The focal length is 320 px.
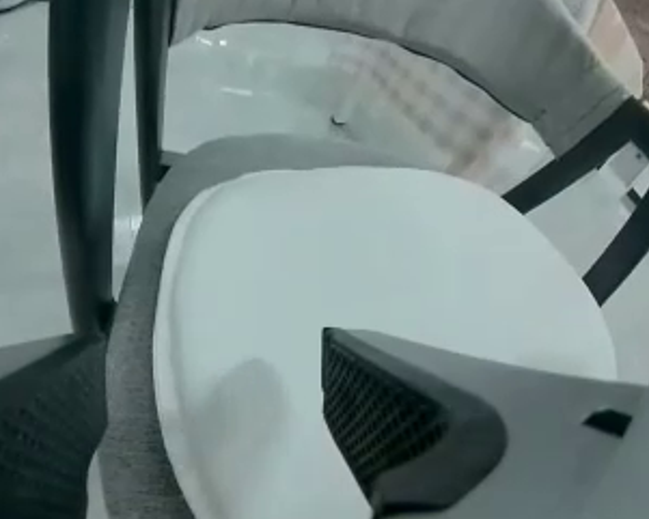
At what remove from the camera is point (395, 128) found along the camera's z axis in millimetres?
1021

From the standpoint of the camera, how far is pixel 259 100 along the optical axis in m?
1.182

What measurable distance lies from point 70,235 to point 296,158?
22.3 cm

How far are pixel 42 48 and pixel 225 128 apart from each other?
907mm

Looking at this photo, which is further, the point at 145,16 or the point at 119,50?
the point at 145,16

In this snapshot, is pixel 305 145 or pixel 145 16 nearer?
pixel 145 16

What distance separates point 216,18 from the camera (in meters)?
0.212

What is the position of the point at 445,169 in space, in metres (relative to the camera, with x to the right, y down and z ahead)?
(0.344, -0.236, 0.915)

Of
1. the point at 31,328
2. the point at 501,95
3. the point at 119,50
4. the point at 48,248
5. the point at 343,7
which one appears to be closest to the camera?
the point at 119,50

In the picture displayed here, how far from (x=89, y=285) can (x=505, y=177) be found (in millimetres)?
872

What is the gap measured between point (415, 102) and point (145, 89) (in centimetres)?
91.6

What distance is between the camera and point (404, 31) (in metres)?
0.349

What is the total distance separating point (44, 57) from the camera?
78.9cm

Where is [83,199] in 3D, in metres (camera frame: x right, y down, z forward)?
(-0.090, -0.019, 0.100)

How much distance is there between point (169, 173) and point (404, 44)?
0.333 metres

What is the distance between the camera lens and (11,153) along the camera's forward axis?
59.1 cm

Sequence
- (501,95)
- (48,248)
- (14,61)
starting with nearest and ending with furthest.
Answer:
(501,95) < (48,248) < (14,61)

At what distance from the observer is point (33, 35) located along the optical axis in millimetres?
814

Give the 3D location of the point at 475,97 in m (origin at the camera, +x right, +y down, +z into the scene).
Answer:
(0.408, -0.385, 0.787)

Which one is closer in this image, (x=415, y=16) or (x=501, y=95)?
(x=415, y=16)

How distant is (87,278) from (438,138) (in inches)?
37.41

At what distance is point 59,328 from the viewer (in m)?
0.528

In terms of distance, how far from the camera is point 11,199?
0.558 metres
